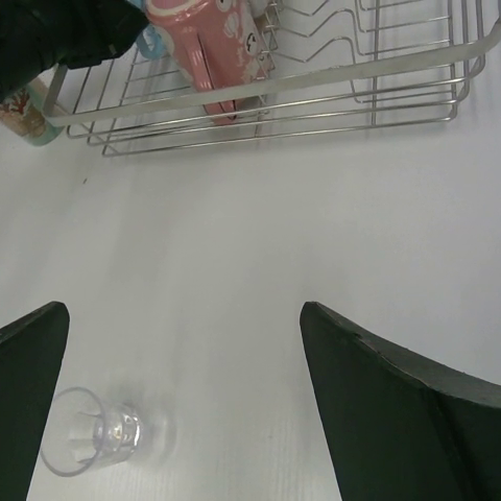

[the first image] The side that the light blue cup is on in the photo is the left.
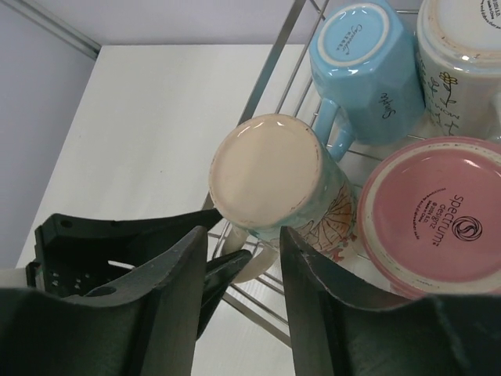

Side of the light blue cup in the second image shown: right.
